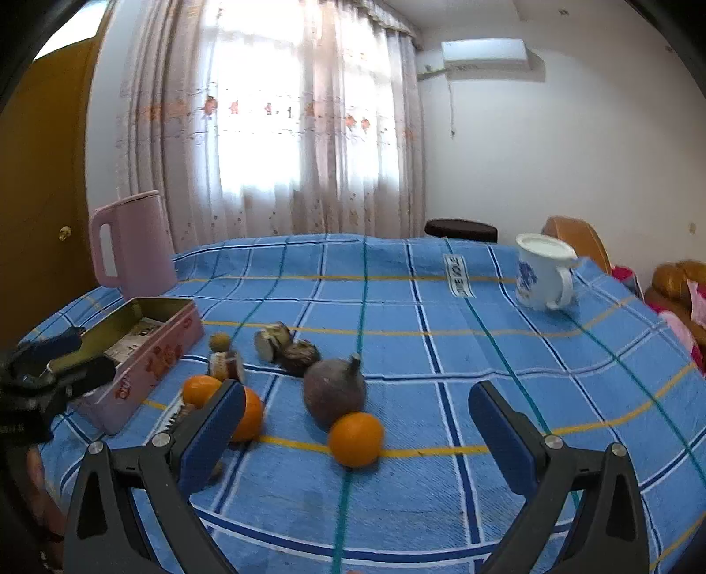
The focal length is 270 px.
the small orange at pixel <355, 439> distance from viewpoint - 6 in.
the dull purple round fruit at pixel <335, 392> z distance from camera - 7 in.
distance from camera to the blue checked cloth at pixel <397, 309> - 14 in.
